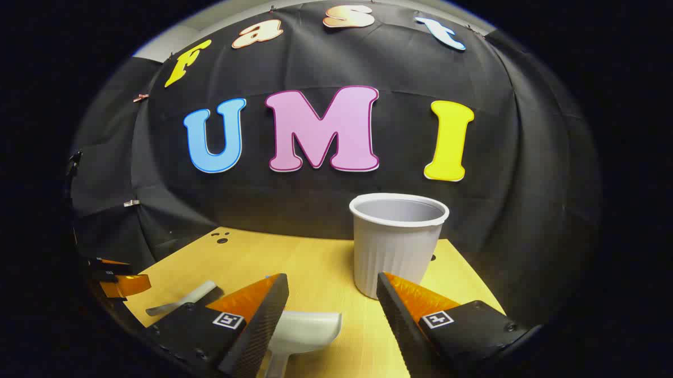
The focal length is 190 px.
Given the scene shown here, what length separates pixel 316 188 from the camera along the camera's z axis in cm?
61.7

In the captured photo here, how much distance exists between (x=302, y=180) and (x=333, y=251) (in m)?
0.301

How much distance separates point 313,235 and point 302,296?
0.334m

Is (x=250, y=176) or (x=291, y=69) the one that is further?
(x=250, y=176)

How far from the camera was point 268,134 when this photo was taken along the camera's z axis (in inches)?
22.07

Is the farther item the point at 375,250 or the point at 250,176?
the point at 250,176

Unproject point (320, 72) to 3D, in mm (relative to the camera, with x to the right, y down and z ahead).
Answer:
(-48, -431, 469)

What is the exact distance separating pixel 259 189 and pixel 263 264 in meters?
0.313

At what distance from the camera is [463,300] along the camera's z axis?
0.272 m

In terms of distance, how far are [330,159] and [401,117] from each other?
0.912 ft

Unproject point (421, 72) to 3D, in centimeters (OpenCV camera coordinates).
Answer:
(28.0, -44.2, 42.7)

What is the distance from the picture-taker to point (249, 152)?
0.587 m

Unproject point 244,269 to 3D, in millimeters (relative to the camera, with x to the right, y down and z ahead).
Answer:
(-285, 281, 453)

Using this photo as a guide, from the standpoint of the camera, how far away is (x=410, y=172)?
570 mm

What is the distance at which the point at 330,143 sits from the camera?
21.72 inches

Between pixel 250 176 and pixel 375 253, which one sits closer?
pixel 375 253

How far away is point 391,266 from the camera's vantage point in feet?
0.970

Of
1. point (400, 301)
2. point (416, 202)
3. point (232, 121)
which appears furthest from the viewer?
point (232, 121)

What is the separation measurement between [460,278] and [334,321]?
14.34 inches

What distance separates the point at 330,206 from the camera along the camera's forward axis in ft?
2.085

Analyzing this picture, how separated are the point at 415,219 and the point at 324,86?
0.523m

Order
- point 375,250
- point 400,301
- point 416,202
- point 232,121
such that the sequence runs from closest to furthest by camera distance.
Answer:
point 400,301, point 375,250, point 416,202, point 232,121

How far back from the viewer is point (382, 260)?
30.2 cm
